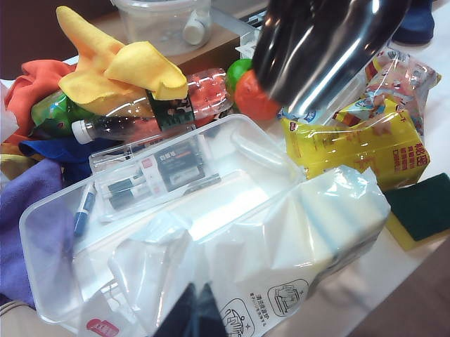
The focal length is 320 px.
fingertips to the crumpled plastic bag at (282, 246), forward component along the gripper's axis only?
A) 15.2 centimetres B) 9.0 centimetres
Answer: A) 15.2 centimetres
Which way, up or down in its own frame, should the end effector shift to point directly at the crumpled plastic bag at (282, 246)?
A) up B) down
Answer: B) down
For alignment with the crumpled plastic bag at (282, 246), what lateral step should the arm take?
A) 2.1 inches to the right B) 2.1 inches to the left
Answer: A) 2.1 inches to the right
